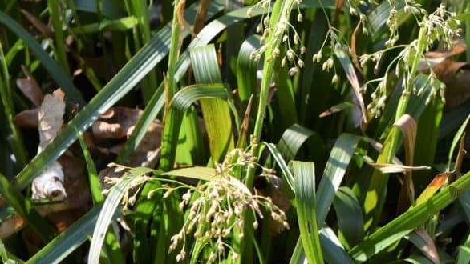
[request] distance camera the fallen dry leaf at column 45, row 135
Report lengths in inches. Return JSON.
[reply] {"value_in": 41.7}
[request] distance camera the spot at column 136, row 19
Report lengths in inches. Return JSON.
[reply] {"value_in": 43.4}
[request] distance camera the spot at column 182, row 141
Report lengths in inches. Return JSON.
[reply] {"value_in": 41.9}
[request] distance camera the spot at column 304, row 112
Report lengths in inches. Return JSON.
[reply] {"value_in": 43.4}
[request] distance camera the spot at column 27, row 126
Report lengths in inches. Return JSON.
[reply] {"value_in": 43.3}
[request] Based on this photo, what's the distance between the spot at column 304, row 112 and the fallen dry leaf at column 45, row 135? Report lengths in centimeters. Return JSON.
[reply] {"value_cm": 19.1}
